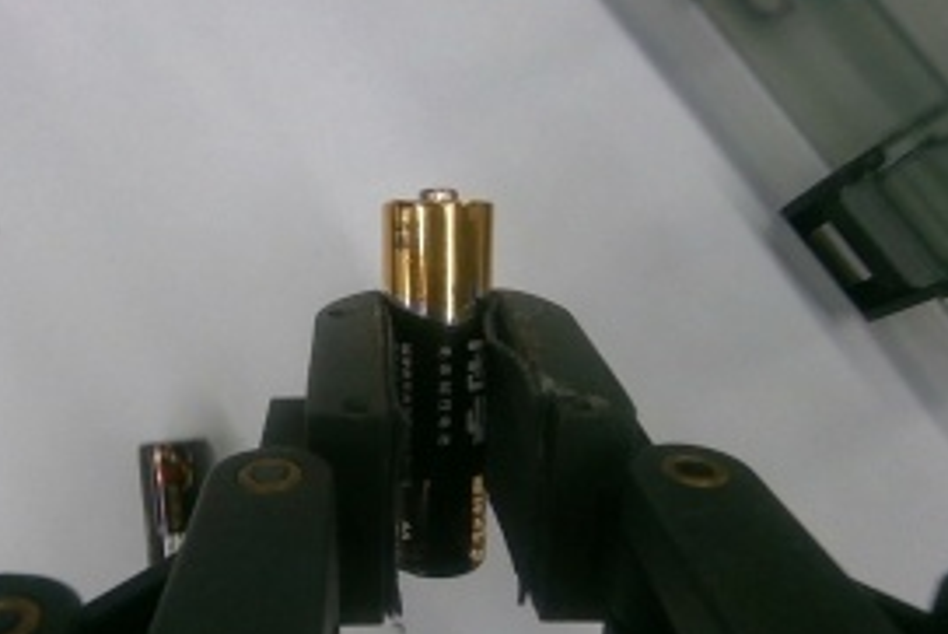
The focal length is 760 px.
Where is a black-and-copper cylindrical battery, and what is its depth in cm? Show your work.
Position in the image: (435, 225)
Endpoints: (439, 190), (439, 576)
Size in the image = 576 − 190 = 386 px
Physical size ≈ 5.3 cm
Distance = focal length × physical size / size in the image = 760 × 5.3 / 386 = 10.4 cm
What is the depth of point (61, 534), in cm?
16.9
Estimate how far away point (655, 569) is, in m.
0.069
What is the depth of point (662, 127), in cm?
15.1
